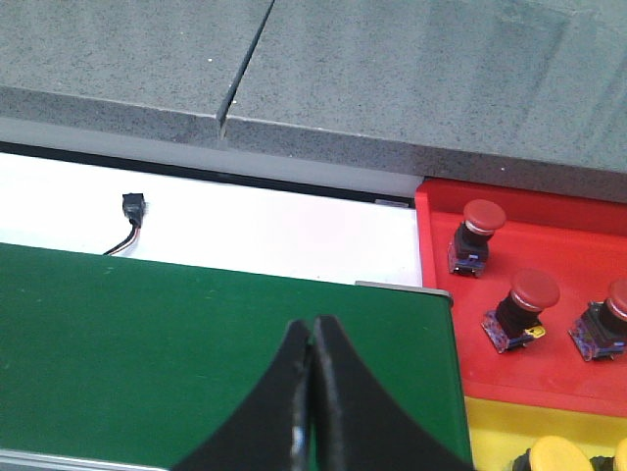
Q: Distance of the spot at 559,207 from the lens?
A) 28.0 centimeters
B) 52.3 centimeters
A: B
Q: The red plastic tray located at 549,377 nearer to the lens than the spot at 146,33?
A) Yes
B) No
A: A
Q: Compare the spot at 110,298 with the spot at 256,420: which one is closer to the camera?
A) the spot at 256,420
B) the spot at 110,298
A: A
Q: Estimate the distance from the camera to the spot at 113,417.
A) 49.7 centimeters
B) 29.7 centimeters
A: B
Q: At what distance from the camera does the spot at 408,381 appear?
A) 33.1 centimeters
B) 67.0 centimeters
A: A
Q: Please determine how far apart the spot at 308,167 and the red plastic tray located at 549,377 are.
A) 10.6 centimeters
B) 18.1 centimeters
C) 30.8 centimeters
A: C
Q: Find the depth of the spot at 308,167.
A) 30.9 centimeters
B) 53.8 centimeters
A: B
